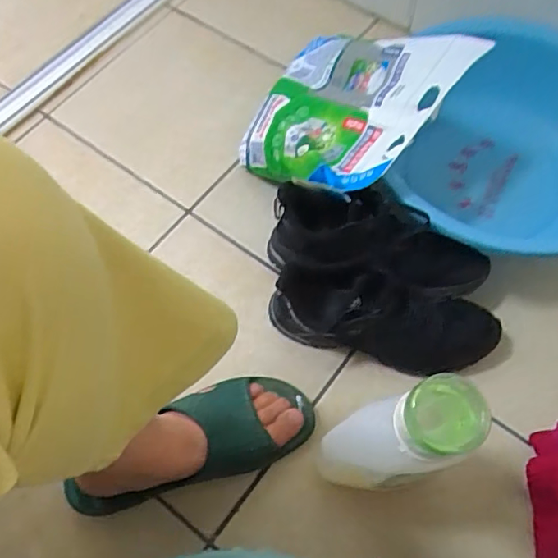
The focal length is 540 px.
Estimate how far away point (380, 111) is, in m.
0.668
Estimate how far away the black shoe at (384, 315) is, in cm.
64.0
